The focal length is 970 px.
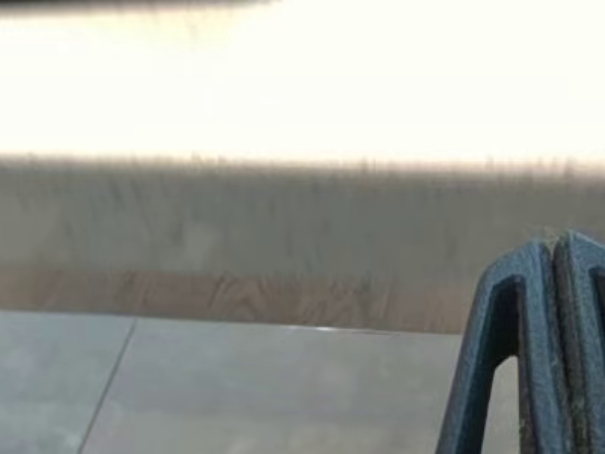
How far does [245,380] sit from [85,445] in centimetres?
19.4

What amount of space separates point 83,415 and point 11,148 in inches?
39.53

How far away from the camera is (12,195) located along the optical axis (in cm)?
24.7

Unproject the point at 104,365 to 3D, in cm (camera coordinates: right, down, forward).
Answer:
(-23.6, 17.4, 124.4)

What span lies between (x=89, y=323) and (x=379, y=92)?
1111mm

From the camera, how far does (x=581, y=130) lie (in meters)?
0.21

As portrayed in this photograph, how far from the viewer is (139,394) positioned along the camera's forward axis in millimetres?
1204

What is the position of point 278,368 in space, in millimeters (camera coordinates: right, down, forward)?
(-26, 174, 1190)

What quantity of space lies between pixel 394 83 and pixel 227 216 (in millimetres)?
51

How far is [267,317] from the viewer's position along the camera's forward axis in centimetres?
125.2

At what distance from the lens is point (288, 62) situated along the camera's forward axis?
24.9cm

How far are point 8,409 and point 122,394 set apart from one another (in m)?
0.14

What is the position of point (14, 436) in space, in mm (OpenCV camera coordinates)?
(-331, 249, 1196)

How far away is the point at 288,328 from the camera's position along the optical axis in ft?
4.04

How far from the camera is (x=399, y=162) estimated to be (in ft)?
0.71

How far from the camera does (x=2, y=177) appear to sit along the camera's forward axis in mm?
244

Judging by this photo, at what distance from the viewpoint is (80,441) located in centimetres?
117.3

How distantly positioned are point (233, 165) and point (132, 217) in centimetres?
3.1
